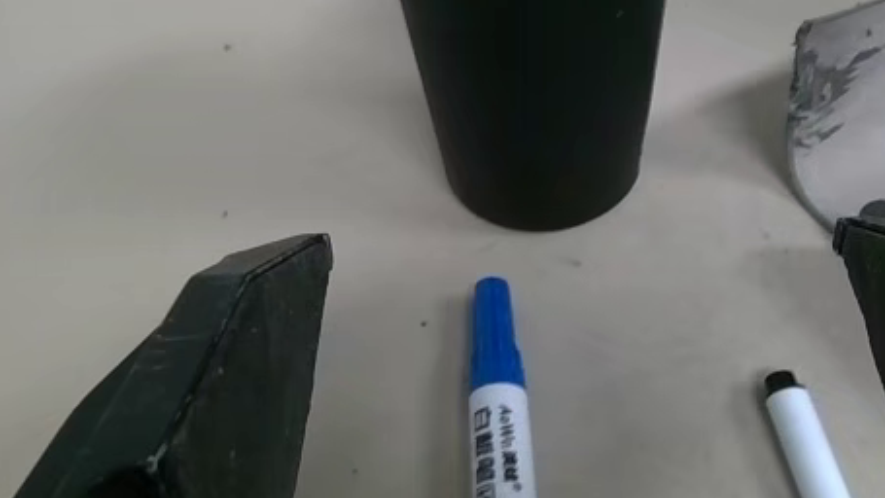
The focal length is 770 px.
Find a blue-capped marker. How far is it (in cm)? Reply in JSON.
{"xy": [504, 489], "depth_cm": 14.4}
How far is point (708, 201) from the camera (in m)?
0.201
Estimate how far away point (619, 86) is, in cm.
18.1
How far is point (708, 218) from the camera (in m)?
0.197
